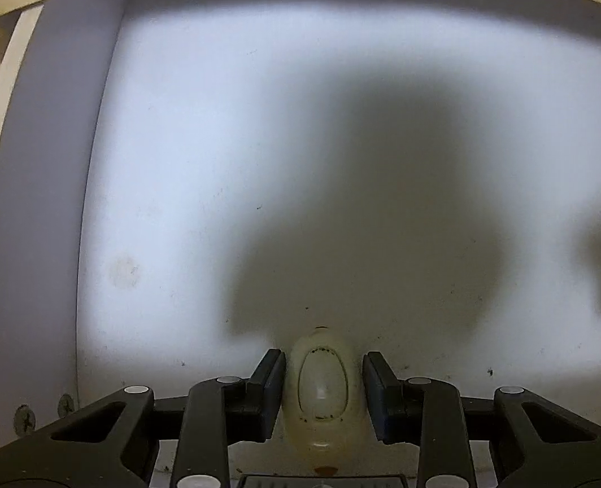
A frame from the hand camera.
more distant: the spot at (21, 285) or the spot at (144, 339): spot at (144, 339)
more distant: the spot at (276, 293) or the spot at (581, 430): spot at (276, 293)
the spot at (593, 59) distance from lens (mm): 186
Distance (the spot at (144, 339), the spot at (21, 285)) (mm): 59
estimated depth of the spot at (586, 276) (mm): 166
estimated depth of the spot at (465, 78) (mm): 185
